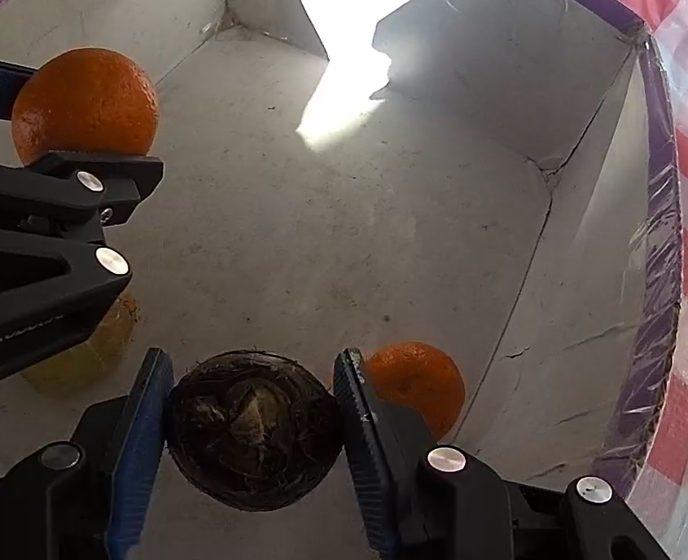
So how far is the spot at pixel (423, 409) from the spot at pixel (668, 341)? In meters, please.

0.094

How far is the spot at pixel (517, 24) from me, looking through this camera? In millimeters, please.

228

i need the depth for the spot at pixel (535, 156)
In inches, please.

11.0

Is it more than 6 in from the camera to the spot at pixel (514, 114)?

Yes

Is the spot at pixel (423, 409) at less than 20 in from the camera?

Yes

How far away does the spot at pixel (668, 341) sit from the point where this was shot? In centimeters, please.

10.7

